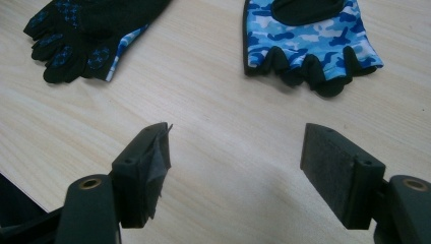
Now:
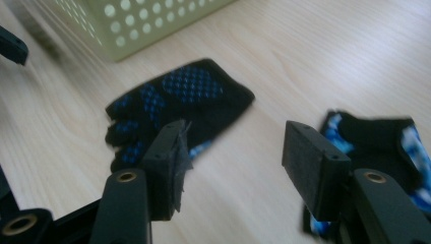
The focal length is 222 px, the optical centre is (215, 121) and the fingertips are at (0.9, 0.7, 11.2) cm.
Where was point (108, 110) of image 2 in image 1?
[26, 30]
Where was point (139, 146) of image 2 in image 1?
[67, 49]
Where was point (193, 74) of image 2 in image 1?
out of view
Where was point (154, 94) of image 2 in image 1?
[71, 4]
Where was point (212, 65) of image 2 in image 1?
out of view
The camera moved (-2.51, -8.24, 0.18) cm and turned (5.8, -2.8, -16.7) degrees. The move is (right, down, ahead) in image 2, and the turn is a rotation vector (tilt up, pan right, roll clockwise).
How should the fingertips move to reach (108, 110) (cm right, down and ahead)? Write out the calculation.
Match in image 1: (26, 30)
Lens distortion: small
With the camera's turn undone = (26, 30) rotated by (-5.8, 2.8, 16.7) degrees = (79, 13)
Parallax in y = 13 - 110 = -97 px
Pixels from centre = 13 - 121 = -108 px
Depth = (focal length × move down - pixels from centre × move ahead) / parallax = (222 × (-8.24) - (-108) × 0.18) / (-97) = (-1829.28 - (-19.44)) / (-97) = -1809.84 / (-97) = 18.7 cm
Right of the camera = (x - centre x) × depth / focal length = (108 - 215) × 18.7 / 222 = -9.0 cm
Down from the camera = (y - centre y) × depth / focal length = (110 - 121) × 18.7 / 222 = -0.9 cm
Offset = (right, down, depth) - fingertips = (-9.0, -0.9, 18.7) - (0.9, 0.7, 11.2) = (-9.9, -1.6, 7.5) cm
Is that point where the fingertips would close? no
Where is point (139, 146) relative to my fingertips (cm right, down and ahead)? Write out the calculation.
Match in image 1: (67, 49)
Lens distortion: small
With the camera's turn undone = (67, 49) rotated by (-5.8, 2.8, 16.7) degrees = (109, 39)
Parallax in y = 39 - 146 = -107 px
Pixels from centre = 39 - 121 = -82 px
Depth = (focal length × move down - pixels from centre × move ahead) / parallax = (222 × (-8.24) - (-82) × 0.18) / (-107) = (-1829.28 - (-14.76)) / (-107) = -1814.52 / (-107) = 17.0 cm
Right of the camera = (x - centre x) × depth / focal length = (139 - 215) × 17.0 / 222 = -5.8 cm
Down from the camera = (y - centre y) × depth / focal length = (146 - 121) × 17.0 / 222 = 1.9 cm
Offset = (right, down, depth) - fingertips = (-5.8, 1.9, 17.0) - (0.9, 0.7, 11.2) = (-6.7, 1.2, 5.8) cm
Is that point where the fingertips would close? no
